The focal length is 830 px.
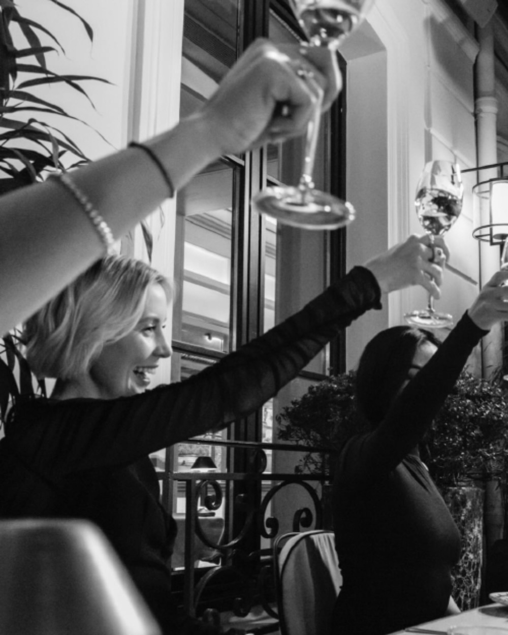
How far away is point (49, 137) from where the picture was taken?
4.67 ft

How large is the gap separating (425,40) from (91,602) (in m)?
4.89

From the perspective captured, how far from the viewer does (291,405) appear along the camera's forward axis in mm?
3520

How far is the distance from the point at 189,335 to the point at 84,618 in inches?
113

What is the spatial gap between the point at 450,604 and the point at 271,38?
9.20 ft

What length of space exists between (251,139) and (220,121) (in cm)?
2

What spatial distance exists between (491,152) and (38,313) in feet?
14.8

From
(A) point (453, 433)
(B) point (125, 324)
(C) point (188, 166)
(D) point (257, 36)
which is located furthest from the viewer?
(D) point (257, 36)

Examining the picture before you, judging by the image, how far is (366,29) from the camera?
420 cm

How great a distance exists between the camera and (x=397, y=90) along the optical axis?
173 inches

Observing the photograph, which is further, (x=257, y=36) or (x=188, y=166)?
(x=257, y=36)

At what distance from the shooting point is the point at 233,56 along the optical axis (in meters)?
3.53

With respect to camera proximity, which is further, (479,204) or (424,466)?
(479,204)

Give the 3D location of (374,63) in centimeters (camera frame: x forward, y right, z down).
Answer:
(438, 63, -134)

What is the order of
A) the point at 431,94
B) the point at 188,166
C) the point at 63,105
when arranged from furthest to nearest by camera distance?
the point at 431,94
the point at 63,105
the point at 188,166

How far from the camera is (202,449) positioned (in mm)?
3107

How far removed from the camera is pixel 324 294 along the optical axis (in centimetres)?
123

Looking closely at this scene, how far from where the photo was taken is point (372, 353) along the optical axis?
80.9 inches

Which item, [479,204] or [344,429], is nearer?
[344,429]

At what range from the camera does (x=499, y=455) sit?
10.6ft

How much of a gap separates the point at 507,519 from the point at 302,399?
1.79 metres

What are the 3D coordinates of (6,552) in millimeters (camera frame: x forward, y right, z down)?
(238, -71, 67)

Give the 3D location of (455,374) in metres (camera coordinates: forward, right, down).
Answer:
(1.71, 0.41, 0.12)
